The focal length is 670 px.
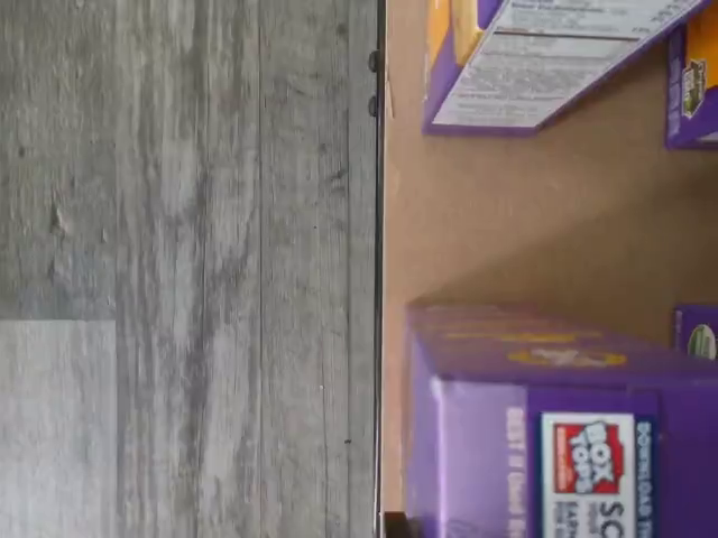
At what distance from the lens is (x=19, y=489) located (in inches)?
14.18

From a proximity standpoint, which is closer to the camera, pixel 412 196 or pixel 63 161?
pixel 412 196

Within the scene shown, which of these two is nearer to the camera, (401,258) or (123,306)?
(401,258)

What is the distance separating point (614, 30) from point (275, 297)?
0.238m

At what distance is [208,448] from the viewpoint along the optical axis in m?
0.363

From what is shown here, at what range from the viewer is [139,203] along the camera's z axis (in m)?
0.359

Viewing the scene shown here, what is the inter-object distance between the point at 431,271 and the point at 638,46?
141 millimetres

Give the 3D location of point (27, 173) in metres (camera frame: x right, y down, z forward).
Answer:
(-0.179, -0.057, 0.357)

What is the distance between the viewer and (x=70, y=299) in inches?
14.11

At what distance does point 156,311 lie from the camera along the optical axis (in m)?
0.360

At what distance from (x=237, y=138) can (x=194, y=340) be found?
110 mm

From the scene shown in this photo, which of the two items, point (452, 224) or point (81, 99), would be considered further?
point (81, 99)

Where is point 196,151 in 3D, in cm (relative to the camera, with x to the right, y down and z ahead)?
(-9.1, -6.9, 36.0)

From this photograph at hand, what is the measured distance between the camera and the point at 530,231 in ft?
0.970

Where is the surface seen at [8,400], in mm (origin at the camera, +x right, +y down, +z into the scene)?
(-190, 63, 359)

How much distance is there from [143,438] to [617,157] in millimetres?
274

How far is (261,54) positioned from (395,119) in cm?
10.6

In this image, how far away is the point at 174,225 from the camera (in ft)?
1.181

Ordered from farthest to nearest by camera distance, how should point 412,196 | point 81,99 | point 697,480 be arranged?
point 81,99 → point 412,196 → point 697,480

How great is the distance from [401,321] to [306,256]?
0.289 ft

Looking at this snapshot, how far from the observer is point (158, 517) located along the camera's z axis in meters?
0.362

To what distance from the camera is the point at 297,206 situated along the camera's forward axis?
36.2cm

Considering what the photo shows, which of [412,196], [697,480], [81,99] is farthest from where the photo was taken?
[81,99]
